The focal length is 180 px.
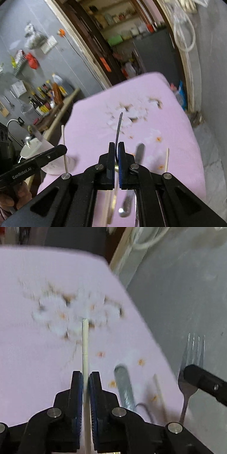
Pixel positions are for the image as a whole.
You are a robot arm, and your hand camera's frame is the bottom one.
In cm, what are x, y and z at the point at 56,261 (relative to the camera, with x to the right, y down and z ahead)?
(-13.0, -18.6, 38.8)

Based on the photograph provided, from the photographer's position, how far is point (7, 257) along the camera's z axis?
321mm

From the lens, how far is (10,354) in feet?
0.690

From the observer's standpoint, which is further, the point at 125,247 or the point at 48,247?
the point at 48,247

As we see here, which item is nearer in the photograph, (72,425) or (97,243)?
(72,425)

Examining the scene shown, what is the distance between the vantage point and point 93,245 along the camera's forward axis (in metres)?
1.182

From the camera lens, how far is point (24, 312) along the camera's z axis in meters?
0.265

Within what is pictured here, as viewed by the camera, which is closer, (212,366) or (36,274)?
(36,274)

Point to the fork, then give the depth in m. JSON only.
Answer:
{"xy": [193, 352], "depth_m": 0.186}

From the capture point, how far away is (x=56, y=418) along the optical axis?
0.071 m

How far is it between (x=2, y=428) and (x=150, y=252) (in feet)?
3.322

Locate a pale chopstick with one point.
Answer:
(84, 342)

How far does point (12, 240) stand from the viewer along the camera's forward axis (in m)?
1.260

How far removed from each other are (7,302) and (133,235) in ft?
2.561

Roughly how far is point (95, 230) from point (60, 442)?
1.294 metres

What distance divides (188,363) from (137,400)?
107 millimetres

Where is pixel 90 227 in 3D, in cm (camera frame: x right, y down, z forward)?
(-13.0, -75.5, 105.1)

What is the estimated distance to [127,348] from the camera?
309 millimetres

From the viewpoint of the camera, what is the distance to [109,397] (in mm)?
93
